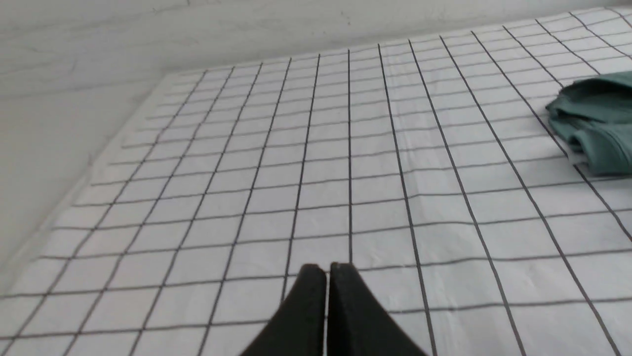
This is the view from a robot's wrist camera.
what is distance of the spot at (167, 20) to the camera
About 72.3 centimetres
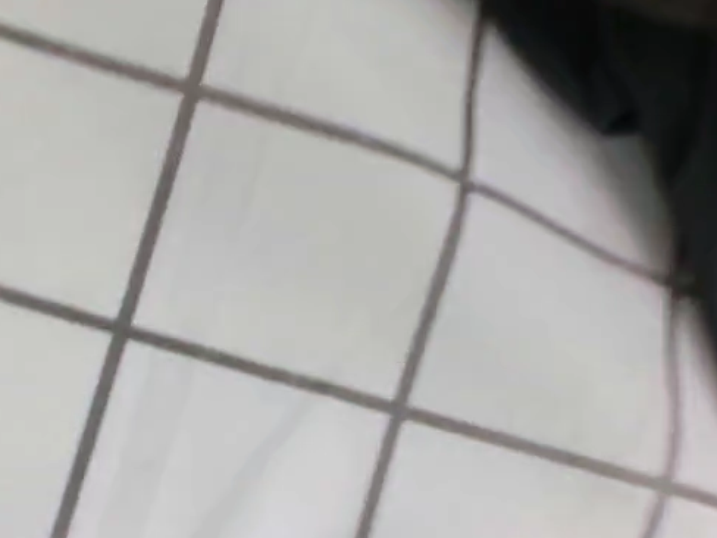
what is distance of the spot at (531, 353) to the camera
About 22.0 centimetres
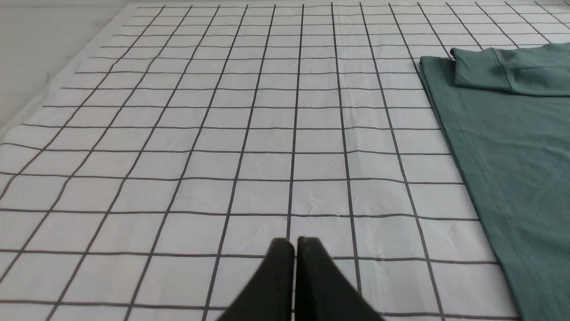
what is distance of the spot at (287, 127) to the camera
About 39.4 centimetres
